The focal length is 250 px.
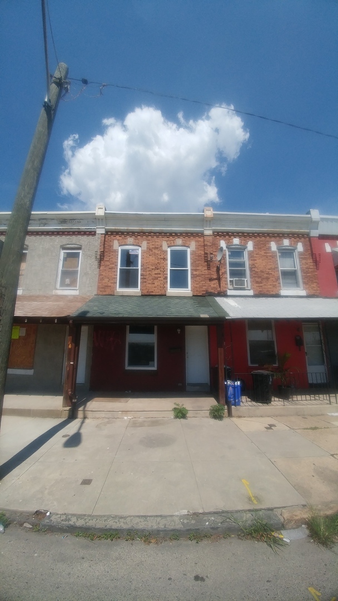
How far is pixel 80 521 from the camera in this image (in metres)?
3.29

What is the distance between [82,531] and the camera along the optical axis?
318 centimetres

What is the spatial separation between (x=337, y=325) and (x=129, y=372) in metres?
8.61

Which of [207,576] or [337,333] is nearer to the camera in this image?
[207,576]

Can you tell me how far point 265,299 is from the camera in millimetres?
9758

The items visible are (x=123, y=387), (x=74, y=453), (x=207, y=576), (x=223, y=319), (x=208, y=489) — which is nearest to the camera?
(x=207, y=576)

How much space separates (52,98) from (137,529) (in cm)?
777

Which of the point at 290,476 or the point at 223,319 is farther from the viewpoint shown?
the point at 223,319

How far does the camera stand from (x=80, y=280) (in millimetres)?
10156

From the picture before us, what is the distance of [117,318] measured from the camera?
750 centimetres

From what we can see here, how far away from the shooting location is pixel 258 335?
9969 mm

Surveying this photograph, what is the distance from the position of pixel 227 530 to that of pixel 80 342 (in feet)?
26.1

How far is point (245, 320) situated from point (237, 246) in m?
3.23

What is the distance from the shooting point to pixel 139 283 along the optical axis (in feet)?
33.1

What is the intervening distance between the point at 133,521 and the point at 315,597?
6.80 feet

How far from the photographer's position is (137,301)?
29.8 ft

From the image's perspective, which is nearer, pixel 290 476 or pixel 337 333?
pixel 290 476

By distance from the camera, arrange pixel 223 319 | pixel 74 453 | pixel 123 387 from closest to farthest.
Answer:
pixel 74 453 → pixel 223 319 → pixel 123 387

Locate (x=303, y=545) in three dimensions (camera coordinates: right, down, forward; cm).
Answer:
(162, 295, 300)

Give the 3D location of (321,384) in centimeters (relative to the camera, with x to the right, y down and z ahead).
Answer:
(598, 331, 977)

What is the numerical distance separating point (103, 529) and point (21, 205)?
17.3 ft

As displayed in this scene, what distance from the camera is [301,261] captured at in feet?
34.8

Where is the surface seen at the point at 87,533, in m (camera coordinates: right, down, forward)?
(-1.04, 2.97, 3.16)
